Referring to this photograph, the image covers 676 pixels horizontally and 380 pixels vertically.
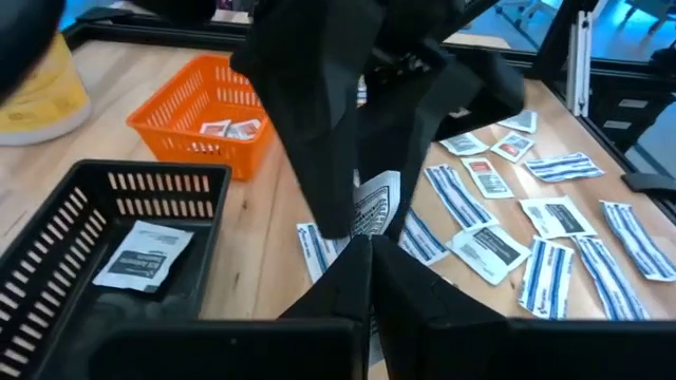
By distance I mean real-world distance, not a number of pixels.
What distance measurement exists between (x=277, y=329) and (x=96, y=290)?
0.264 m

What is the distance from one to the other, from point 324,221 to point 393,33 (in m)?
0.088

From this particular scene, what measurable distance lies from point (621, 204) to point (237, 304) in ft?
1.271

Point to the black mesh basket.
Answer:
[63,228]

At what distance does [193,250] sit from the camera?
26.5 cm

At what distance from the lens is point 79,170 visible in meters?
0.243

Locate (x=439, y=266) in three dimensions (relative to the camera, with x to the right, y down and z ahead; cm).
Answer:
(8.2, 6.0, 28.0)

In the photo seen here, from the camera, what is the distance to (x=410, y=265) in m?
0.082

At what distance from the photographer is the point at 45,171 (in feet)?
1.034

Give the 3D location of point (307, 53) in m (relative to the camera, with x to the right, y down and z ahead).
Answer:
(-0.010, -0.045, 0.110)

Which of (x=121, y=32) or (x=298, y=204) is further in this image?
(x=121, y=32)

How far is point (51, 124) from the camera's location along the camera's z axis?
336 mm

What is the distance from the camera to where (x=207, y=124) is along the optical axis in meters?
0.390

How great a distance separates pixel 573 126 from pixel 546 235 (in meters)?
0.242

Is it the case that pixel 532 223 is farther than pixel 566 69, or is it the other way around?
pixel 566 69

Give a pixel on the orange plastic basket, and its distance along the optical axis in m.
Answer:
[206,106], 0.409 m

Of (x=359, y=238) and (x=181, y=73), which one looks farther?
(x=181, y=73)

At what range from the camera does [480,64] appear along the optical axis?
165 millimetres

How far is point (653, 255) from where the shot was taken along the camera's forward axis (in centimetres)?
30.7
